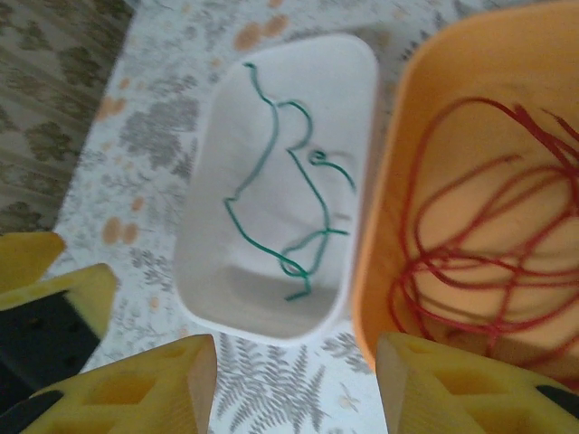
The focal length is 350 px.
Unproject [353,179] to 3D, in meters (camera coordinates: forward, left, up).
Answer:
(0.309, -0.053, 0.033)

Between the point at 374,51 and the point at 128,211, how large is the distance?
350 mm

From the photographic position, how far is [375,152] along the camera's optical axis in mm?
247

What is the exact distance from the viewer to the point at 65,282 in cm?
17.8

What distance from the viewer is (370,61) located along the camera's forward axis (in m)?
0.259

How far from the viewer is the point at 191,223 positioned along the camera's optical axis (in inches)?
12.42

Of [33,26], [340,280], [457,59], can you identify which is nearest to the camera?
[457,59]

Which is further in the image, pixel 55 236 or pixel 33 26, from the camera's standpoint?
pixel 33 26

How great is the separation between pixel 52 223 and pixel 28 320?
54.2cm

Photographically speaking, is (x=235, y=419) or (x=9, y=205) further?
(x=9, y=205)

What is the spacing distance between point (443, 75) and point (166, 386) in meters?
0.269

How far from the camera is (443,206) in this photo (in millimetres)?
266

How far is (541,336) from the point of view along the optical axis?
218 millimetres

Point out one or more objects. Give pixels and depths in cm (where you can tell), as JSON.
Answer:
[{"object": "orange plastic tray", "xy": [384, 235], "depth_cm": 23.8}, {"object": "thin red cable", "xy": [479, 267]}]

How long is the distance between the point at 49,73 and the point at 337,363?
24.58 inches

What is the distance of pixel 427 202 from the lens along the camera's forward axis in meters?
0.271

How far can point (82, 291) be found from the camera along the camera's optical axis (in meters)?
0.178

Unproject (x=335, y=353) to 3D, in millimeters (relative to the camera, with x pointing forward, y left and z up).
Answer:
(282, -34, -110)
